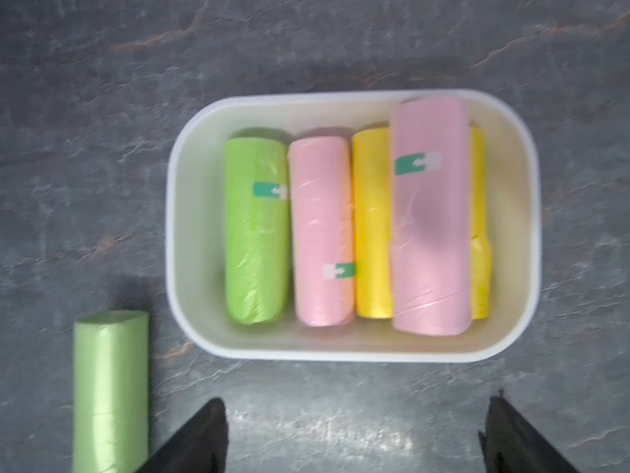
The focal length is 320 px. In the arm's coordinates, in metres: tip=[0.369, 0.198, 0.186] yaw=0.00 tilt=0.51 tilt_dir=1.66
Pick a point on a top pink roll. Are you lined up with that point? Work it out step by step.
Top pink roll: at (431, 218)
Going straight down, the gripper lands at: (362, 325)
Gap right in the picture ~ 0.041 m
Gap up in the picture ~ 0.067 m
Picture right, in the arm's axes = (cos(yaw), sin(yaw)) = (cos(0.00), sin(0.00)) = (1.000, 0.000)
Picture up, in the arm's axes = (-sin(yaw), cos(yaw)) = (0.000, 1.000)
Move = gap right * picture right + gap up * picture up = 0.041 * (1.000, 0.000) + 0.067 * (0.000, 1.000) = (0.041, 0.067) m
Target = tip + move = (0.369, 0.198) + (0.041, 0.067) = (0.410, 0.265) m
Distance to move = sqrt(0.041**2 + 0.067**2) = 0.079 m
Lined up (within 0.02 m)? 0.079 >= 0.02, so no
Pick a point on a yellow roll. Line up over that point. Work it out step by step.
Yellow roll: at (370, 228)
Going straight down, the gripper lands at: (362, 325)
Gap right in the picture ~ 0.006 m
Gap up in the picture ~ 0.065 m
Picture right, in the arm's axes = (cos(yaw), sin(yaw)) = (cos(0.00), sin(0.00)) = (1.000, 0.000)
Picture up, in the arm's axes = (-sin(yaw), cos(yaw)) = (0.000, 1.000)
Move = gap right * picture right + gap up * picture up = 0.006 * (1.000, 0.000) + 0.065 * (0.000, 1.000) = (0.006, 0.065) m
Target = tip + move = (0.369, 0.198) + (0.006, 0.065) = (0.375, 0.263) m
Distance to move = sqrt(0.006**2 + 0.065**2) = 0.065 m
Lined up already (within 0.02 m)? 0.065 >= 0.02, so no
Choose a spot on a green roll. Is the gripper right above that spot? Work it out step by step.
Green roll: at (257, 239)
Going straight down, the gripper lands at: (362, 325)
Gap right in the picture ~ -0.076 m
Gap up in the picture ~ 0.058 m
Picture right, in the arm's axes = (cos(yaw), sin(yaw)) = (cos(0.00), sin(0.00)) = (1.000, 0.000)
Picture up, in the arm's axes = (-sin(yaw), cos(yaw)) = (0.000, 1.000)
Move = gap right * picture right + gap up * picture up = -0.076 * (1.000, 0.000) + 0.058 * (0.000, 1.000) = (-0.076, 0.058) m
Target = tip + move = (0.369, 0.198) + (-0.076, 0.058) = (0.293, 0.256) m
Distance to move = sqrt((-0.076)**2 + 0.058**2) = 0.096 m
Lined up (within 0.02 m)? 0.096 >= 0.02, so no
